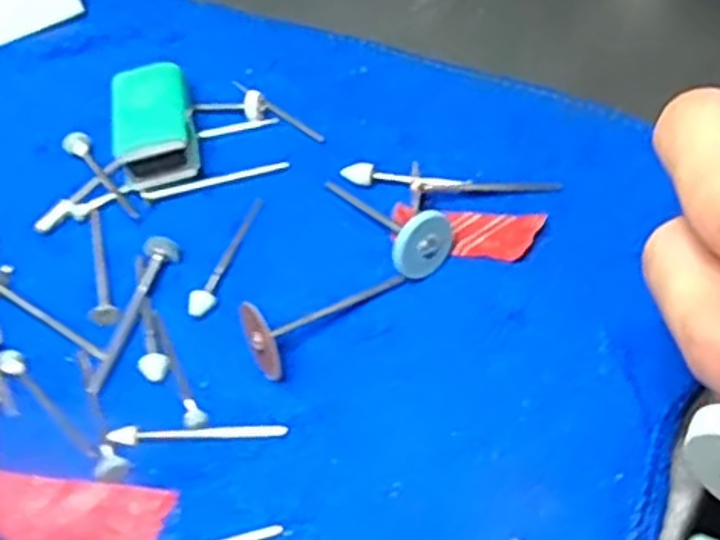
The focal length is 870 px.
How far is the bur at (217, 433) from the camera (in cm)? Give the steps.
Opposite edges: (105, 436), (286, 435)
Real size ~ 4.5 cm
Size in pixels = sqrt((286 - 105)**2 + (436 - 435)**2) = 181 px
Distance from the camera = focal length * real size / size in pixels = 870 * 4.5 / 181 = 21.6 cm
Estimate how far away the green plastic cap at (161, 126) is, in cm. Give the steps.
Opposite edges: (156, 62), (155, 187)
Real size ~ 3.9 cm
Size in pixels = sqrt((156 - 155)**2 + (187 - 62)**2) = 125 px
Distance from the camera = focal length * real size / size in pixels = 870 * 3.9 / 125 = 27.1 cm
